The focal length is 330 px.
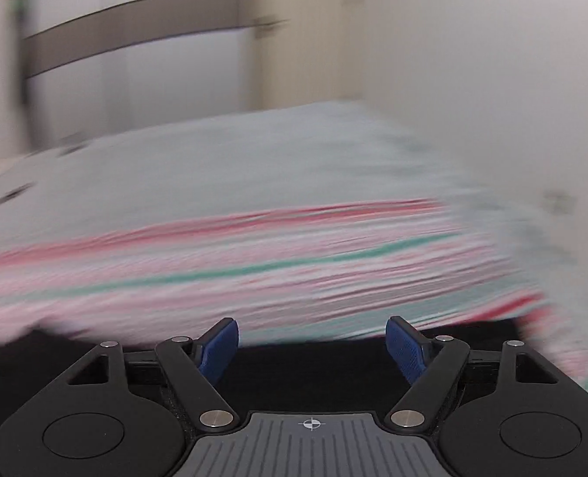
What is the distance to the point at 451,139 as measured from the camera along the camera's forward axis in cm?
149.2

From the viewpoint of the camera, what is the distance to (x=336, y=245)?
41.6 cm

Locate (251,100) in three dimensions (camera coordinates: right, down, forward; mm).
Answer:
(-264, -839, 1853)

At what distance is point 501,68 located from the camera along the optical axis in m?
1.054

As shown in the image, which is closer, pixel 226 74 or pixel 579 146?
pixel 579 146

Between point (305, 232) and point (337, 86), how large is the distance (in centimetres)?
216.0

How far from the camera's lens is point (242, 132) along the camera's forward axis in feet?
2.927

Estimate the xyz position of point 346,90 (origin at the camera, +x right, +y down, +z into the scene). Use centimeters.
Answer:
(38.5, -112.3, 228.2)

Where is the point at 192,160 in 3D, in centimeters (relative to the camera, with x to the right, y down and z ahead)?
(-23.3, -17.8, 70.9)

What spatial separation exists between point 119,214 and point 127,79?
64.59 inches

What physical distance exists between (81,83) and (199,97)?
829 millimetres

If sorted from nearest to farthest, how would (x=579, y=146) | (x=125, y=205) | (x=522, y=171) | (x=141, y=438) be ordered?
(x=141, y=438)
(x=125, y=205)
(x=579, y=146)
(x=522, y=171)

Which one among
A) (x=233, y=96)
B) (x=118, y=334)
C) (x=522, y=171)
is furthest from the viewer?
(x=233, y=96)

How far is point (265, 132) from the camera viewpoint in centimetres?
87.3

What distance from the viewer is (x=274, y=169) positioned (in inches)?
24.87

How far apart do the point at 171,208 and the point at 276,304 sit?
0.903 ft

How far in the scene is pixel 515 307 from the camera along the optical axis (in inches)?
12.06

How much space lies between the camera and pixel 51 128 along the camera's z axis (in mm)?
1667

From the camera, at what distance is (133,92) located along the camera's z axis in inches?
66.59

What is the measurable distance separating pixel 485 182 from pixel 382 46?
178.9cm

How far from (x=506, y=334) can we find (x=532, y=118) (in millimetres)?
1145

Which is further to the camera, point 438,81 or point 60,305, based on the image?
point 438,81

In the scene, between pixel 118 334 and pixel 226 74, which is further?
pixel 226 74
